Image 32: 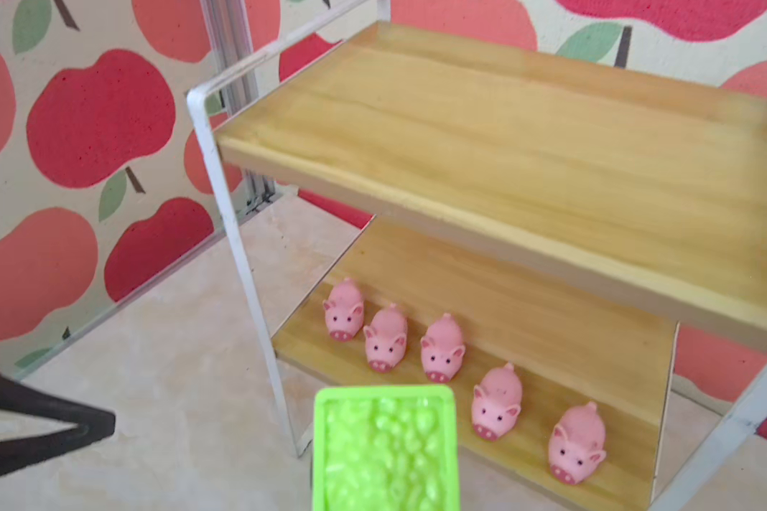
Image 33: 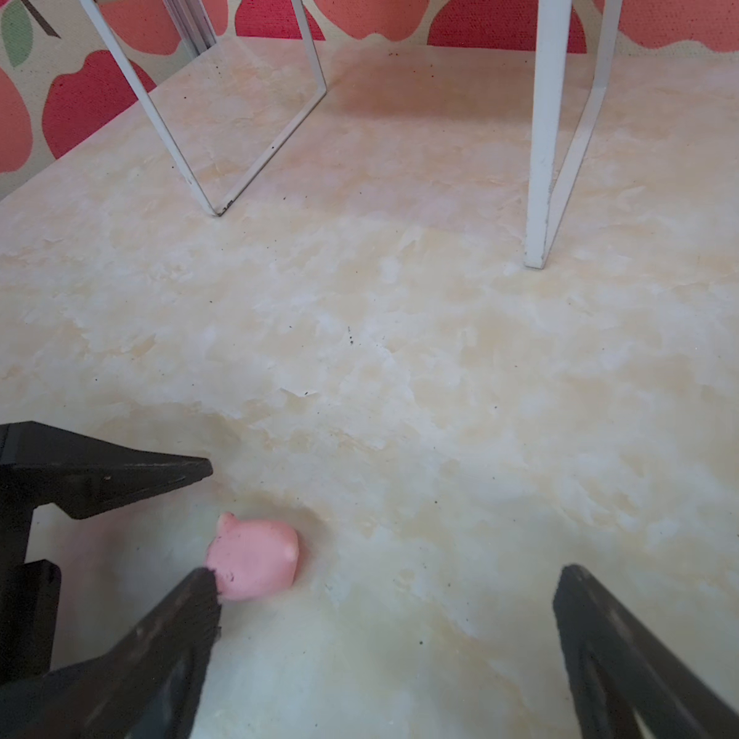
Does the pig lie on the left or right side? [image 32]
right

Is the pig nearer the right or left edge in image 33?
left

